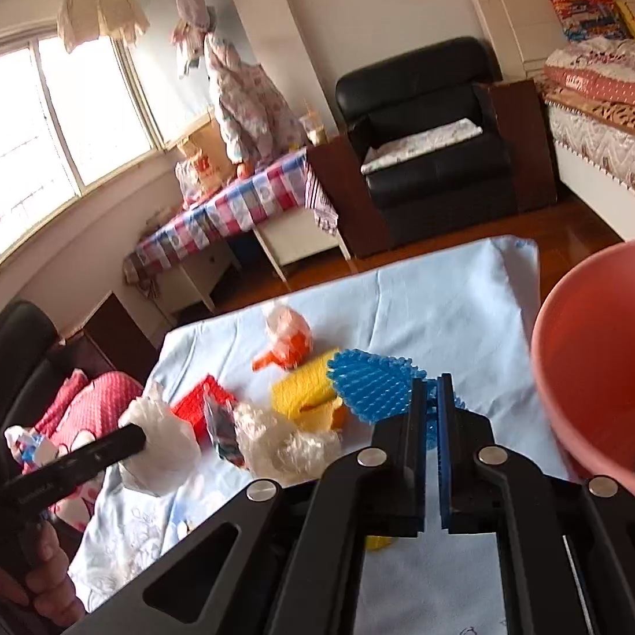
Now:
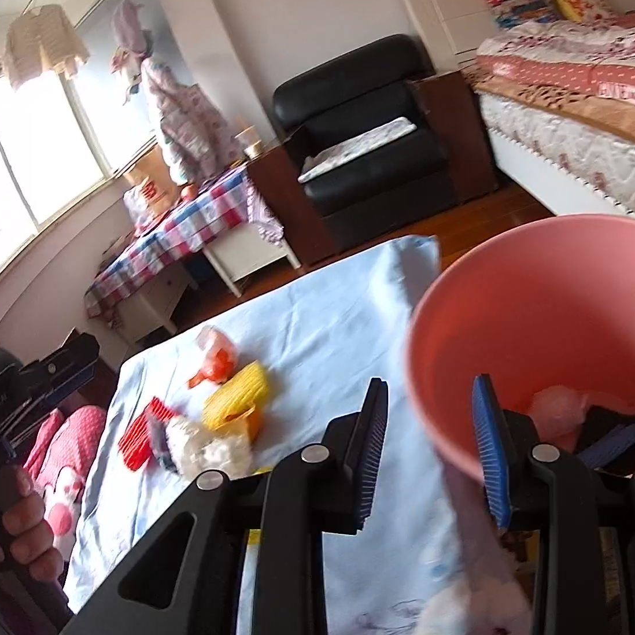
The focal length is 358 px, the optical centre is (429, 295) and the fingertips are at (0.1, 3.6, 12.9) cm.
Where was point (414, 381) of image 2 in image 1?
[546, 384]
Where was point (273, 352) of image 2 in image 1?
[356, 341]
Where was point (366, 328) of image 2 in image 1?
[468, 326]
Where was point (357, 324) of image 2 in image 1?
[457, 321]
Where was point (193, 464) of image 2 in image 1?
[266, 458]
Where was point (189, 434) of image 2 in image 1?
[265, 423]
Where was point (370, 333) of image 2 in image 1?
[474, 333]
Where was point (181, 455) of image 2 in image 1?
[254, 446]
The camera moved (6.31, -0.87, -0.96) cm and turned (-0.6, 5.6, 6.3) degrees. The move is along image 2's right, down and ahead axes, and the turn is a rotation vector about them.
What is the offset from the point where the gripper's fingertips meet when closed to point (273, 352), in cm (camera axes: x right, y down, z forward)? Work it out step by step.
Match in image 1: (356, 341)
Lens distortion: too large to triangulate
Depth: about 34.0 cm
Right of the camera: about -16.0 cm
Down from the camera: about 5.9 cm
Offset = (right, down, depth) - fingertips = (-16.0, 5.9, 34.0) - (0.1, 3.6, 12.9) = (-16.1, 2.3, 21.1) cm
If I closed now, would that point be between the fingertips? no
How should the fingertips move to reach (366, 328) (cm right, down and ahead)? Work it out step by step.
Match in image 1: (468, 326)
Lens distortion: small
Corrected for the turn = (468, 326) rotated by (0.6, -5.6, -6.3) degrees = (436, 320)
Disparity in x = 436 - 366 = 70 px
Pixels from centre = 436 - 429 = 7 px
Depth = (focal length * move right - pixels from centre * move ahead) / disparity = (358 * 6.31 - 7 * (-0.96)) / 70 = (2258.98 - (-6.72)) / 70 = 2265.7 / 70 = 32.4 cm
Right of the camera = (x - centre x) * depth / focal length = (366 - 429) * 32.4 / 358 = -5.7 cm
Down from the camera = (y - centre y) * depth / focal length = (328 - 295) * 32.4 / 358 = 3.0 cm
Offset = (right, down, depth) - fingertips = (-5.7, 3.0, 32.4) - (0.1, 3.6, 12.9) = (-5.8, -0.6, 19.5) cm
If I closed now, would that point be between the fingertips? no
